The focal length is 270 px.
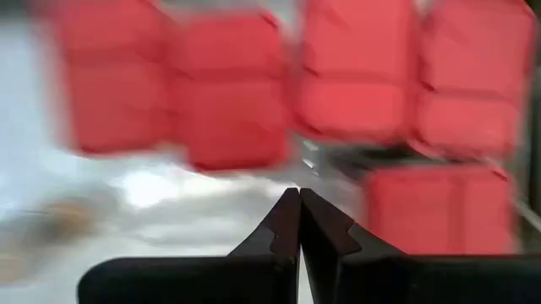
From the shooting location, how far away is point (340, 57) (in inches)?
4.43

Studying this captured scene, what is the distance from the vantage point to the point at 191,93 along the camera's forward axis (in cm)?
11.2

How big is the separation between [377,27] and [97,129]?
0.122 meters

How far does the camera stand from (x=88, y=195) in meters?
0.203

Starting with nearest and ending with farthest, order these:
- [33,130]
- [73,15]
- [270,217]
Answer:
[270,217]
[73,15]
[33,130]

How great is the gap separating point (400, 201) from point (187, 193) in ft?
0.485

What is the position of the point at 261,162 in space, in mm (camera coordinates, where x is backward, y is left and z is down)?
(-115, 6, 4)

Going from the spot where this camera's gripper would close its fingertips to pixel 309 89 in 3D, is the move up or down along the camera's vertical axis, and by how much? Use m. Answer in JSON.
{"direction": "up", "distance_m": 0.045}

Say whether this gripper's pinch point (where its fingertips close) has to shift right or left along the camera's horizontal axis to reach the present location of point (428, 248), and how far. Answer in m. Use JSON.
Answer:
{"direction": "right", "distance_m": 0.054}

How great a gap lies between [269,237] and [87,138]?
9.2 centimetres

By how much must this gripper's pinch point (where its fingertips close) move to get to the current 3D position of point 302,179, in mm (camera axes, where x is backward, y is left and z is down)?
(-94, -9, 1)

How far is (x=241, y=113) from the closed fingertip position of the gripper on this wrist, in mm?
43

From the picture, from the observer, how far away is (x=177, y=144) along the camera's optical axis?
11.4 centimetres

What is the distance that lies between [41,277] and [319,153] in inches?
9.15

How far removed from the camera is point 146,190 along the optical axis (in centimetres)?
20.3

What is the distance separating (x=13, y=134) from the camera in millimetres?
196

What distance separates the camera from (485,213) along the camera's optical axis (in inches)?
4.63

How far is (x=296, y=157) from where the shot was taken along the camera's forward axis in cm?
20.1

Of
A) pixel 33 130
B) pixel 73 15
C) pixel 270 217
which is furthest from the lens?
pixel 33 130

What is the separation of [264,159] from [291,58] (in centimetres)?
4.3

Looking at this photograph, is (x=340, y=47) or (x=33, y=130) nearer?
(x=340, y=47)

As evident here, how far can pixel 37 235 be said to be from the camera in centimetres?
20.5

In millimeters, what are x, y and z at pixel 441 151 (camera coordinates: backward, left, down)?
(-119, -72, -1)

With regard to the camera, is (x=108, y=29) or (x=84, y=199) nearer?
(x=108, y=29)

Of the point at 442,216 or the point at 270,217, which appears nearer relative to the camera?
the point at 270,217

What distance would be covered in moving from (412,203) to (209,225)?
0.146m

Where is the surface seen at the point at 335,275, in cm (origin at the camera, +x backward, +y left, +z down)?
(-6.2, -1.4, 2.8)
